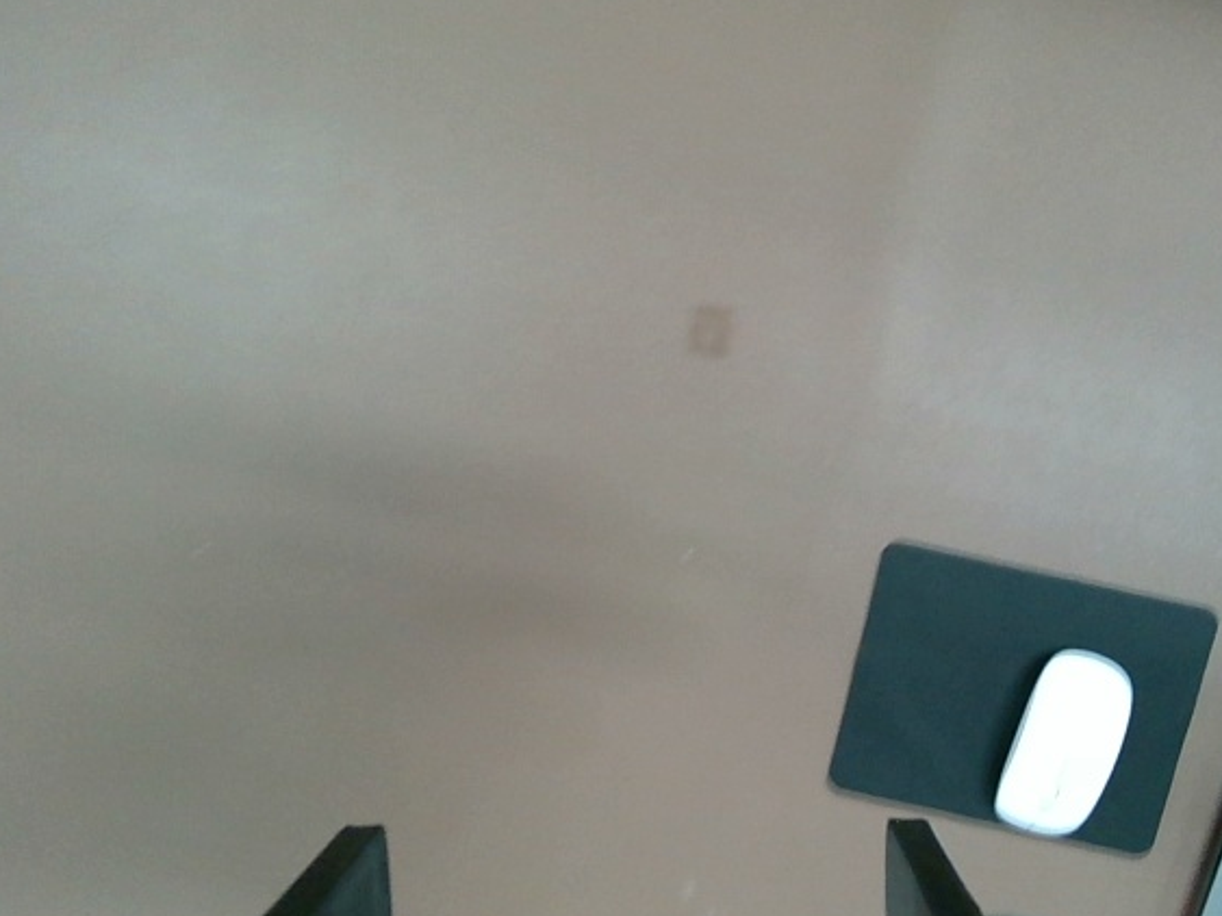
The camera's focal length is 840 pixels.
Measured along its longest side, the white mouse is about 4.6 in.
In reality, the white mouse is 2.4 in wide.
